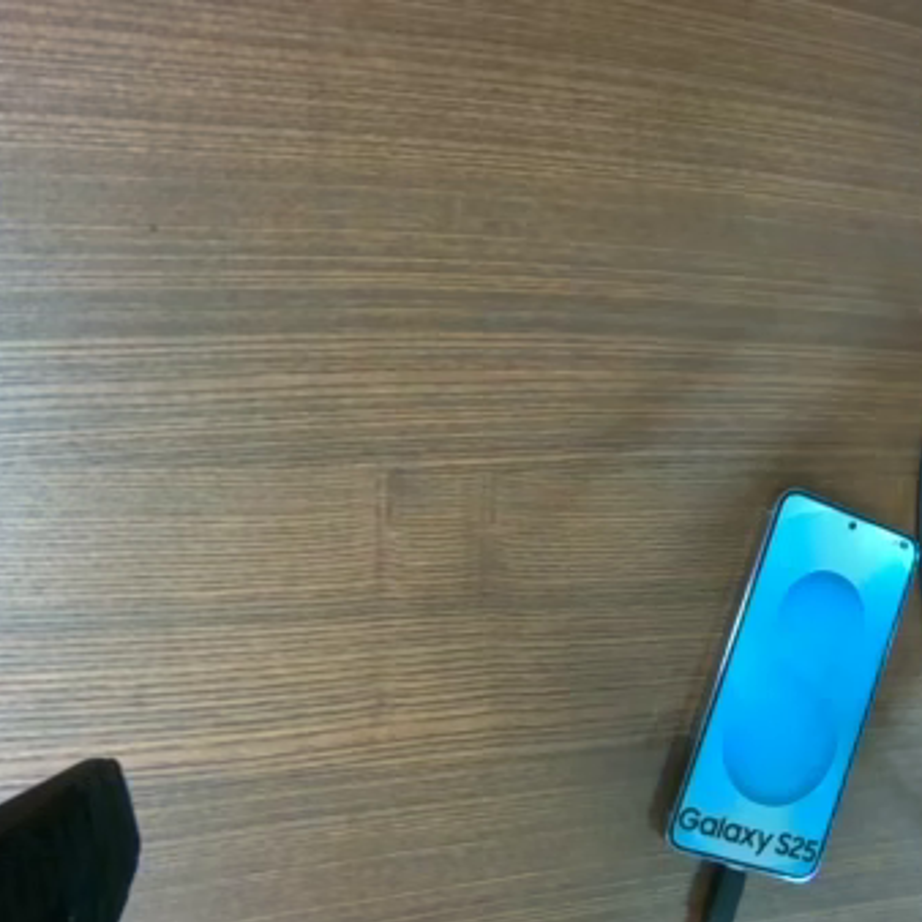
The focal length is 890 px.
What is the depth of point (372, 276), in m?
0.300
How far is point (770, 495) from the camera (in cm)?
35.1
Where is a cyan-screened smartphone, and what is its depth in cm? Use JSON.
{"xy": [827, 587], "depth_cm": 35.0}
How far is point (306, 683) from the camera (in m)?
0.298
